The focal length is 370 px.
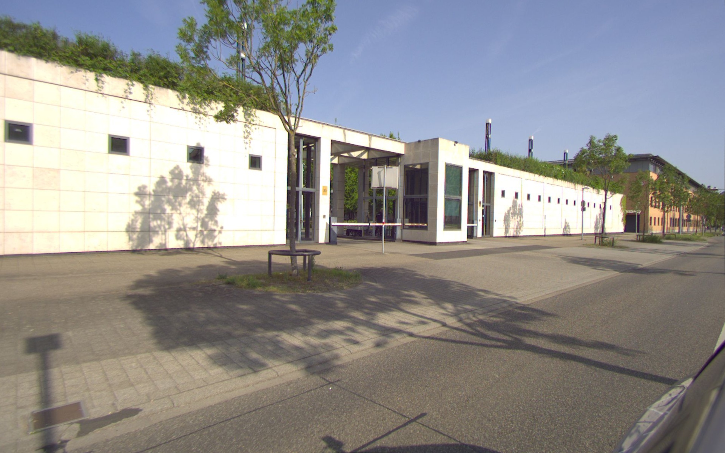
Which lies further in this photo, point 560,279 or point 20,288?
point 560,279

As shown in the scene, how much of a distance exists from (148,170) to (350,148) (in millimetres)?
10550

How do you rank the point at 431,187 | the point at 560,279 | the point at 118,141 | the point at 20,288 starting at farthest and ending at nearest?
1. the point at 431,187
2. the point at 118,141
3. the point at 560,279
4. the point at 20,288

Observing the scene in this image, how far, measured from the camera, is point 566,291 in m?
8.70

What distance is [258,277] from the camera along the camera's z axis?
863 cm

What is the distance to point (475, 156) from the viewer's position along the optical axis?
26.9 meters

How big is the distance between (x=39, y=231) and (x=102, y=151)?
285 centimetres

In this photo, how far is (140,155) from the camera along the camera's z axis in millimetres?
12577

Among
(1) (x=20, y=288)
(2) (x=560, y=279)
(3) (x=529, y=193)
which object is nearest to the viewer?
(1) (x=20, y=288)

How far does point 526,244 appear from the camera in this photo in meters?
22.0

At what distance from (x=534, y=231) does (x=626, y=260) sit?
18356mm

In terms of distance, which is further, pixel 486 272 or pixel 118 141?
pixel 118 141

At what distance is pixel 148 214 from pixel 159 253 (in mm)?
1478

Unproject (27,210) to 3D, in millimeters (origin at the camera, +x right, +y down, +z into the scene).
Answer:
(-9420, -319, 10701)

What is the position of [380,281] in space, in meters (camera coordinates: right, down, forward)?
(0.55, 1.34, 8.80)

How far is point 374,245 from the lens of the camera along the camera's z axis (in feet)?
59.1

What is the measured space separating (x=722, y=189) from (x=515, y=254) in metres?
84.7

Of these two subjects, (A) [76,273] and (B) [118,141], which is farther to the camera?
(B) [118,141]

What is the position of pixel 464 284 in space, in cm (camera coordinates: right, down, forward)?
(254, 143, 891)

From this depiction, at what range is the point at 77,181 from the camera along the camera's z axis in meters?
11.5

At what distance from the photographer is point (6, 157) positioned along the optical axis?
10.4m

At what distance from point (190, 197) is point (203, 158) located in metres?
1.49

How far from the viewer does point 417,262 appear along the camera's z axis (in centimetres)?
1247
